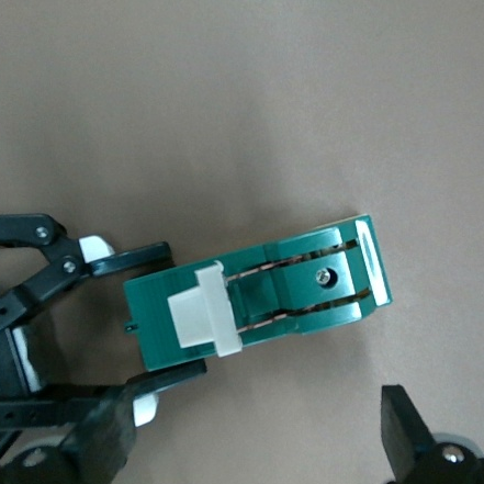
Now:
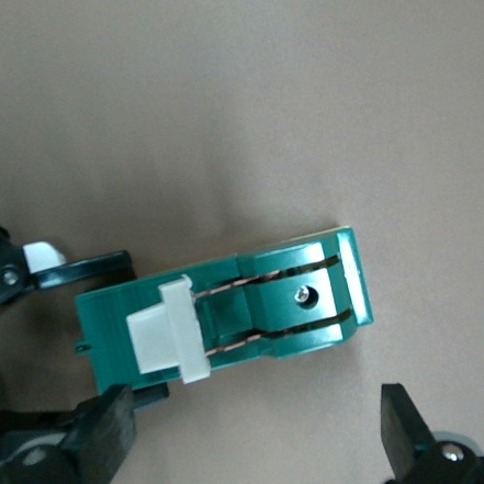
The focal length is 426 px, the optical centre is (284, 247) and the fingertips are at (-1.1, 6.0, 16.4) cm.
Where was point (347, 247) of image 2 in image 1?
[365, 233]
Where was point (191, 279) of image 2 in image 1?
[223, 264]
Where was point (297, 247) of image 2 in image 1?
[318, 232]
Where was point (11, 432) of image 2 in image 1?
[74, 399]
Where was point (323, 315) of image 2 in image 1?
[342, 294]
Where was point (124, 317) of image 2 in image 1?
[165, 299]
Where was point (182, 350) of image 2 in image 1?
[216, 327]
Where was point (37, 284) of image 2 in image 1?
[91, 272]
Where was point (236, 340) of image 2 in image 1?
[264, 319]
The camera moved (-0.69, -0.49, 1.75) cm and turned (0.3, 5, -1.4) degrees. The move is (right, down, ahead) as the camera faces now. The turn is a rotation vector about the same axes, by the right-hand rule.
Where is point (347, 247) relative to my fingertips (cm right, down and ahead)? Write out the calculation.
Same point in image 1: (365, 233)
Lens distortion: small
Corrected for the turn = (365, 233) rotated by (-0.3, -5, 1.4) degrees = (327, 237)
Parallax in x = 327 - 347 = -20 px
Pixels from centre = 327 - 284 = 43 px
Depth = (focal length × move right - pixels from centre × move ahead) / parallax = (426 × (-0.69) - 43 × 1.75) / (-20) = (-293.94 - 75.25) / (-20) = -369.19 / (-20) = 18.5 cm
Right of the camera = (x - centre x) × depth / focal length = (347 - 284) × 18.5 / 426 = 2.7 cm
Down from the camera = (y - centre y) × depth / focal length = (247 - 247) × 18.5 / 426 = 0.0 cm
From the fingertips = (right, down, depth) - fingertips = (2.7, 0.0, 18.5) - (-1.1, 6.0, 16.4) = (3.8, -6.0, 2.1) cm
Is that point where the fingertips would close? no
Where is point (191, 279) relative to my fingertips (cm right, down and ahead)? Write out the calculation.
Same point in image 1: (223, 264)
Lens distortion: small
Corrected for the turn = (223, 264) rotated by (-0.3, -5, 1.4) degrees = (184, 265)
Parallax in y = 265 - 279 = -14 px
Pixels from centre = 265 - 247 = 18 px
Depth = (focal length × move down - pixels from centre × move ahead) / parallax = (426 × (-0.49) - 18 × 1.75) / (-14) = (-208.74 - 31.5) / (-14) = -240.24 / (-14) = 17.2 cm
Right of the camera = (x - centre x) × depth / focal length = (191 - 284) × 17.2 / 426 = -3.8 cm
Down from the camera = (y - centre y) × depth / focal length = (279 - 247) × 17.2 / 426 = 1.3 cm
From the fingertips = (right, down, depth) - fingertips = (-3.8, 1.3, 17.2) - (-1.1, 6.0, 16.4) = (-2.7, -4.7, 0.8) cm
Is that point where the fingertips would close? no
